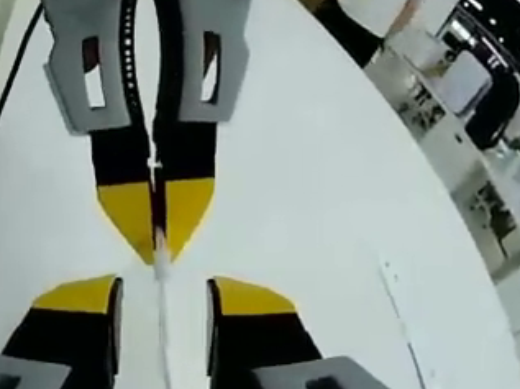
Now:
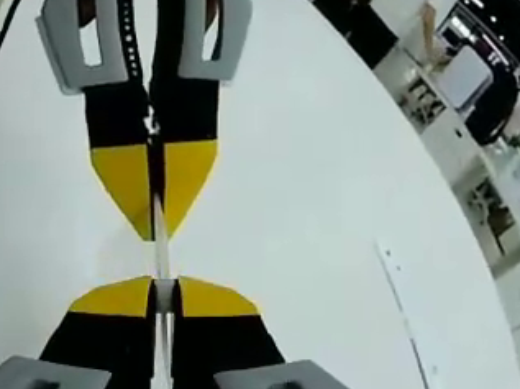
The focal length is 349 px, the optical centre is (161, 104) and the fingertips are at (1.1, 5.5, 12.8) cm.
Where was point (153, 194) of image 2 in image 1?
[155, 226]
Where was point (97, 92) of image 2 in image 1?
[102, 136]
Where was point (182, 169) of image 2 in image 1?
[182, 205]
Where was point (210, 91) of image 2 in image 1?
[209, 132]
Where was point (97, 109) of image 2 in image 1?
[102, 151]
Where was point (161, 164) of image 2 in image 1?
[163, 200]
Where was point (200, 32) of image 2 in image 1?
[199, 76]
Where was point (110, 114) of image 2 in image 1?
[114, 155]
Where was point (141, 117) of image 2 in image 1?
[144, 158]
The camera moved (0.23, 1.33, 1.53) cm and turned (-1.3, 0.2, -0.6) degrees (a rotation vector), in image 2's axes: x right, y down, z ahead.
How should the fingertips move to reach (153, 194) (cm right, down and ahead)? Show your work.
In image 1: (155, 226)
Lens distortion: too large to triangulate
Depth ≈ 14.9 cm
Right of the camera = (x − centre x) × depth / focal length = (153 − 161) × 14.9 / 349 = -0.3 cm
Down from the camera = (y − centre y) × depth / focal length = (194 − 104) × 14.9 / 349 = 3.8 cm
Offset = (right, down, depth) − fingertips = (-0.3, 3.8, 14.9) − (1.1, 5.5, 12.8) = (-1.4, -1.7, 2.1) cm
Between the fingers? no
